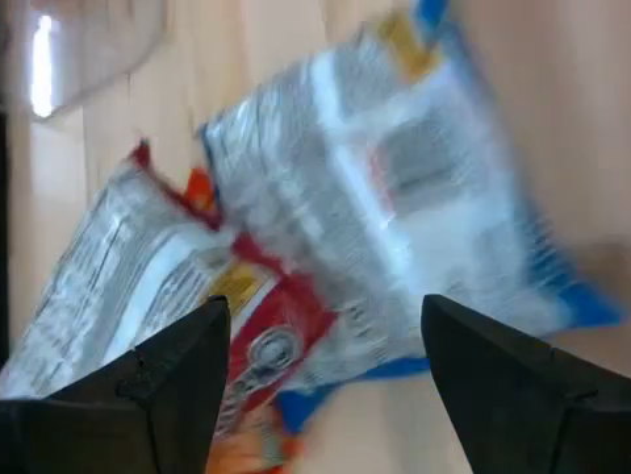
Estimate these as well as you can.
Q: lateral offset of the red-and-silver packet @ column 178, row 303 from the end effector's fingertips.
4.6 centimeters to the left.
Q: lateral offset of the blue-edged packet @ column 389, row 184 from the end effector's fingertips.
2.3 centimeters to the right.
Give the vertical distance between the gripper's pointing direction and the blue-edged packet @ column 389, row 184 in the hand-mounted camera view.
2.6 centimeters up.
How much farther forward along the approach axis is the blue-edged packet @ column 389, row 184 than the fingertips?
3.7 centimeters.
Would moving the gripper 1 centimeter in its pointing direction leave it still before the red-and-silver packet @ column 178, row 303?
Yes.
